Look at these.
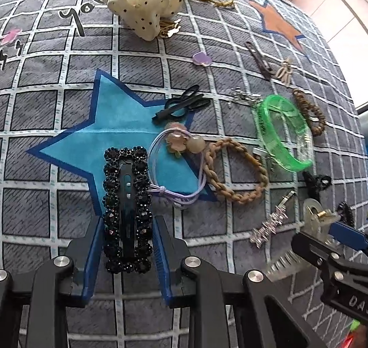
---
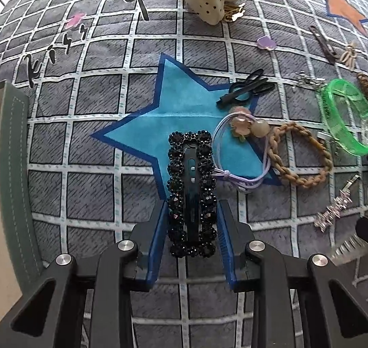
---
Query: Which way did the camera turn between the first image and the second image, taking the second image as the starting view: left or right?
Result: right
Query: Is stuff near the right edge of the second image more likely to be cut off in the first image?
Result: no
